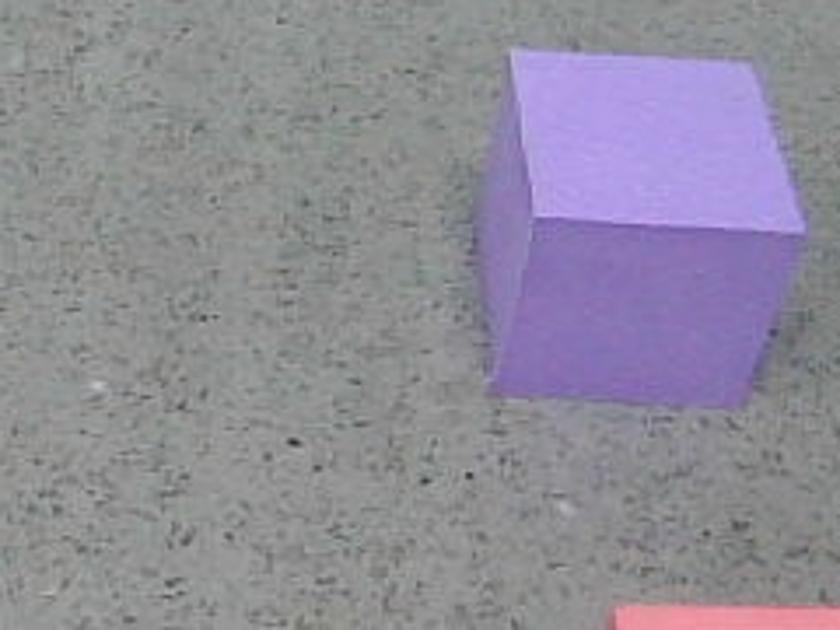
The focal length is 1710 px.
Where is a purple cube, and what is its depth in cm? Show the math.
Pixel: (635, 215)
Edge pixels: (630, 401), (649, 59)
Span in the image = sqrt((649 - 630)^2 + (401 - 59)^2) = 343 px
Physical span: about 8.3 cm
Depth = focal length * physical span / span in the image = 1710 * 8.3 / 343 = 41.4 cm
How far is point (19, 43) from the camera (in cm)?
50.2
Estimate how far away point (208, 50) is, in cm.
50.6
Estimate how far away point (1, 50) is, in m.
0.50
